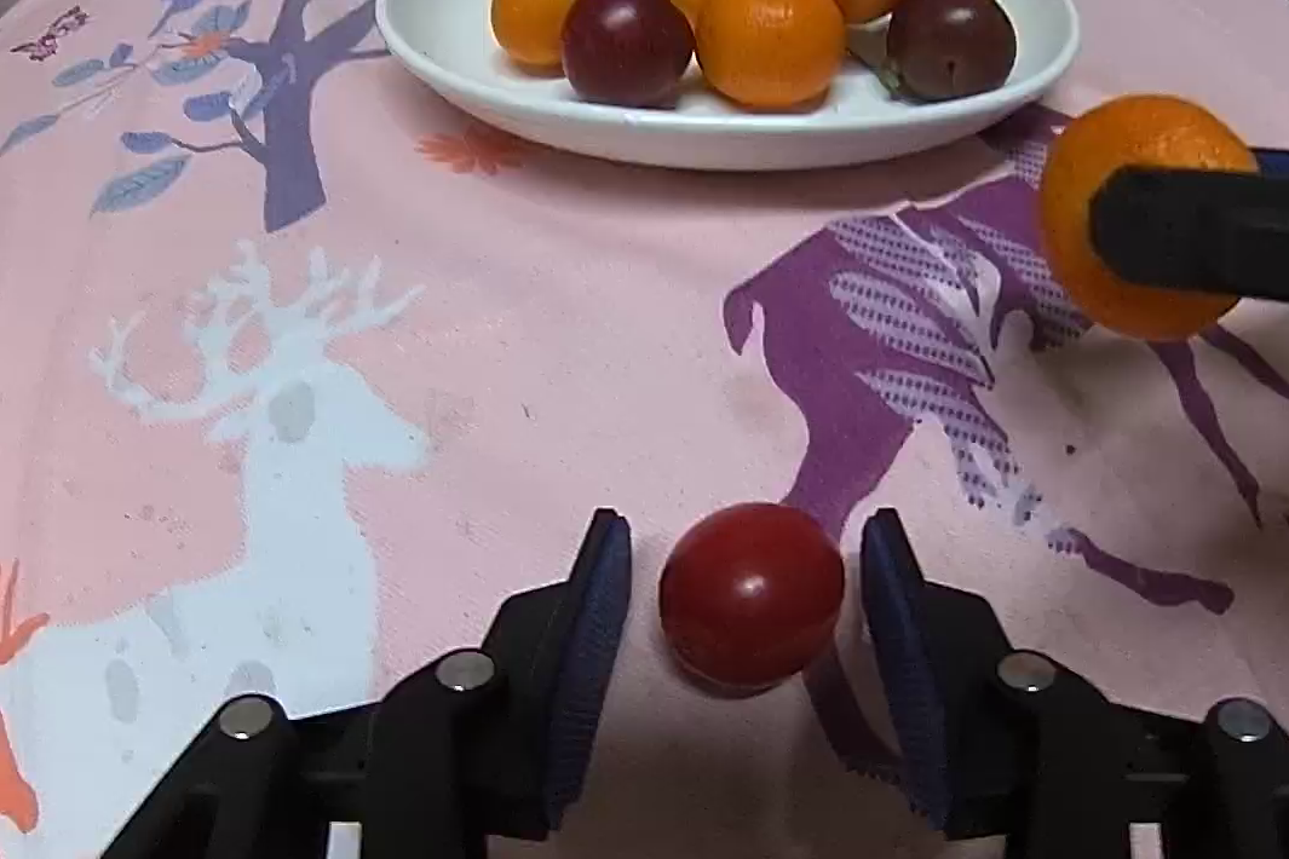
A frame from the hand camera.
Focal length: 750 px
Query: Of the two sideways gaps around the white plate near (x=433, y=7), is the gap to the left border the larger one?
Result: no
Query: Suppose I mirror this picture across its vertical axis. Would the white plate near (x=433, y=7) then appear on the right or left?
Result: right
